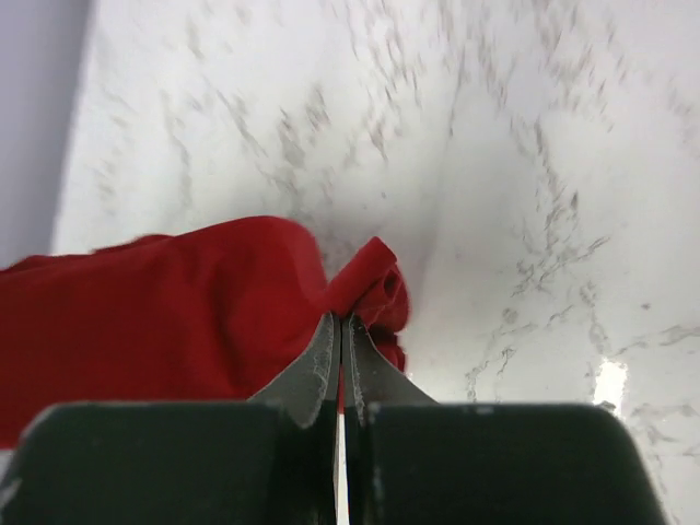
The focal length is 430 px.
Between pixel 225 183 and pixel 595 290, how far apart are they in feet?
1.31

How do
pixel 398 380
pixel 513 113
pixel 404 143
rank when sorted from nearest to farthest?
pixel 398 380 < pixel 513 113 < pixel 404 143

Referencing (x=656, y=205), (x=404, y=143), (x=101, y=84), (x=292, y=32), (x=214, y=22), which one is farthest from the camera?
(x=101, y=84)

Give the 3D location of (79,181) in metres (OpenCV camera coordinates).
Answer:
(-0.404, -0.124, 0.637)

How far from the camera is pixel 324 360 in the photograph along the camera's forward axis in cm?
9.9

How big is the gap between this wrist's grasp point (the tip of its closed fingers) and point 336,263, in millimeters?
288

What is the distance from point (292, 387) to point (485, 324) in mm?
312

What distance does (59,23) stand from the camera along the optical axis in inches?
25.97

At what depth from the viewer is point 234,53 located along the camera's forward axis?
51.6cm

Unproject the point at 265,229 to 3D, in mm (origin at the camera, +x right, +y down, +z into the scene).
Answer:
(-65, -27, 339)

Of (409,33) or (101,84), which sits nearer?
(409,33)

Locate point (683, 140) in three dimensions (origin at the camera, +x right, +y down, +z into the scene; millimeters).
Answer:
(249, -91, 314)

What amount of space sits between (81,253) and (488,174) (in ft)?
1.88

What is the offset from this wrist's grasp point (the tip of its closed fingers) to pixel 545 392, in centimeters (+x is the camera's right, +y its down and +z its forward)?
(16.1, 8.3, 19.4)

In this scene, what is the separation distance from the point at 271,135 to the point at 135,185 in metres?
0.23

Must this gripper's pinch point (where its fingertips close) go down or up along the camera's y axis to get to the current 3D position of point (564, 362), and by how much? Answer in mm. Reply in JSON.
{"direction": "down", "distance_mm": 58}

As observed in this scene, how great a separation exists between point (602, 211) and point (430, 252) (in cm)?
14.1

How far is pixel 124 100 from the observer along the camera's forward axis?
0.60 metres

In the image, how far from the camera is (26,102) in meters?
0.64

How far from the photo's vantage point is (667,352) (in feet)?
1.01

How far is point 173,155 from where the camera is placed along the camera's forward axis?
1.808 ft

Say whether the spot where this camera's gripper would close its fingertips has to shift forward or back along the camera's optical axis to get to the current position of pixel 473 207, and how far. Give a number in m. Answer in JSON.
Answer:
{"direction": "forward", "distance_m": 0.230}

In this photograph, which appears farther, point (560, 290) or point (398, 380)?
point (560, 290)

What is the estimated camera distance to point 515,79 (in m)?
0.37

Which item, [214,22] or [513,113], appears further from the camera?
[214,22]

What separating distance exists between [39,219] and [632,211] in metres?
0.80

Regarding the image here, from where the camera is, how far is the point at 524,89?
0.37 meters
